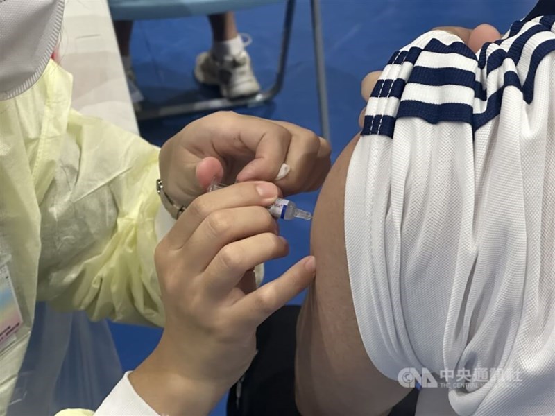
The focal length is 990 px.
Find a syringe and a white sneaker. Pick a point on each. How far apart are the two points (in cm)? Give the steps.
Syringe: pixel (276, 207), depth ≈ 73.1 cm
White sneaker: pixel (227, 74), depth ≈ 208.1 cm
Difference in the image plane ≈ 29.9 cm
Depth difference = 208.1 - 73.1 = 135.0 cm
Total distance = sqrt(difference in the image plane^2 + depth difference^2) = sqrt(29.9^2 + 135.0^2) = 138.3 cm
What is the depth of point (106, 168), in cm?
93.8
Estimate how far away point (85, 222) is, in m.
0.921
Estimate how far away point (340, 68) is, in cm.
204.1
